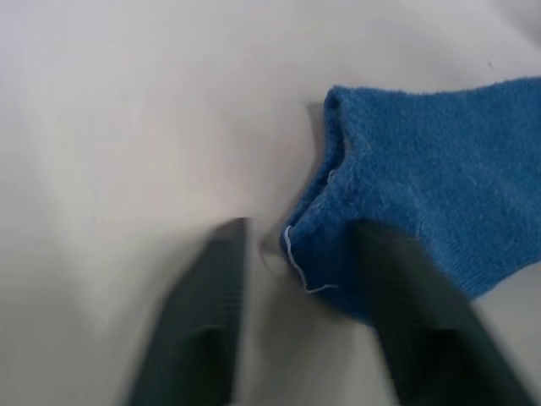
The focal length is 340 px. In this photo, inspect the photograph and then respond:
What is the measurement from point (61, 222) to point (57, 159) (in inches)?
0.81

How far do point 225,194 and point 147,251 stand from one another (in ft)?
0.092

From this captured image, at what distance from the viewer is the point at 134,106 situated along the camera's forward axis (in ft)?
0.364

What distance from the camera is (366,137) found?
0.120 metres

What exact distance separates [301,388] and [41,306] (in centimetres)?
6.6

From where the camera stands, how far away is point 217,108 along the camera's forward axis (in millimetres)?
118

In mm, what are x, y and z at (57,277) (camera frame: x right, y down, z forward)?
(-53, 18, 82)

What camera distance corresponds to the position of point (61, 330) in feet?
0.253

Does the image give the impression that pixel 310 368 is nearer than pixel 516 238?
Yes

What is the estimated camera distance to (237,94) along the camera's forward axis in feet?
0.403

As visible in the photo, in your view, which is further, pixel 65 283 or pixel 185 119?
pixel 185 119

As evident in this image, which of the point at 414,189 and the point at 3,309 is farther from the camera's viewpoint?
the point at 414,189

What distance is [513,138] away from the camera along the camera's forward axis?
14.4 cm

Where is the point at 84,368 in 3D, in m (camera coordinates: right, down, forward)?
(-0.042, 0.037, 0.074)

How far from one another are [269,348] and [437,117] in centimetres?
11.2

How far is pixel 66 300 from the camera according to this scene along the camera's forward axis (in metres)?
0.080

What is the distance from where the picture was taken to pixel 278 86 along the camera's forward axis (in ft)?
0.419

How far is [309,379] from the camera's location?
8.6 cm

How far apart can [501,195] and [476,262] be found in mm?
33

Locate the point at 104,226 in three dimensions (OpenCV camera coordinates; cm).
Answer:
(-4.6, 0.6, 9.1)
